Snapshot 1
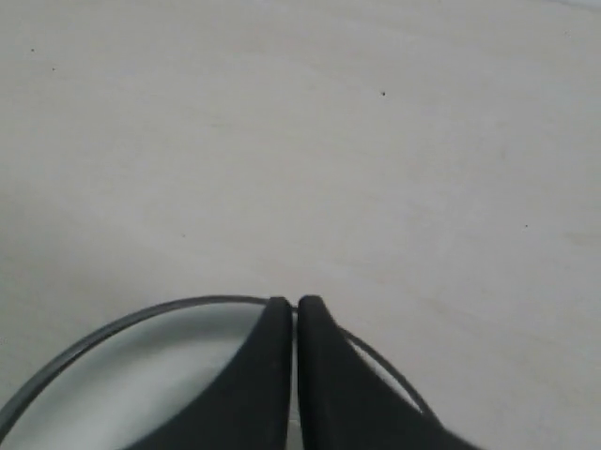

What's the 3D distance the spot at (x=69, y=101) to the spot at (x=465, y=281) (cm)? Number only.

25.3

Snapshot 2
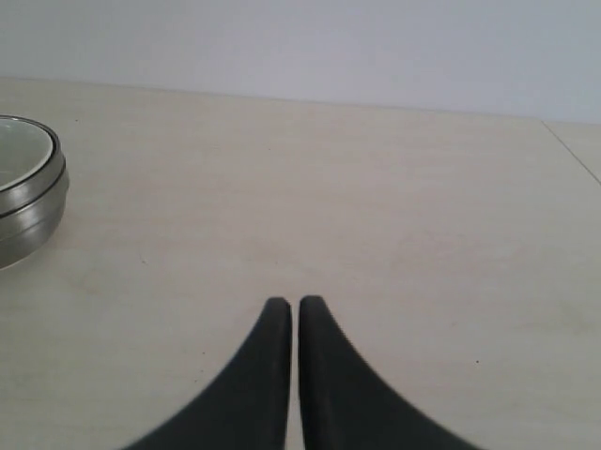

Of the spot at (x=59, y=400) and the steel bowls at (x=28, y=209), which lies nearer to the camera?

spot at (x=59, y=400)

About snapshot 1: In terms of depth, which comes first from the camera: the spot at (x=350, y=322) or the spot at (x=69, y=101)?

spot at (x=350, y=322)

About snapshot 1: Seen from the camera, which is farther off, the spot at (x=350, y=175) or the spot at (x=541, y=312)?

spot at (x=350, y=175)

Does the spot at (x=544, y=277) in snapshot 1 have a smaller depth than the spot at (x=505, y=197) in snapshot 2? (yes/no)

yes

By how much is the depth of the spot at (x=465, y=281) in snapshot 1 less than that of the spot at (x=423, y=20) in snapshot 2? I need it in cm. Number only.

38.3

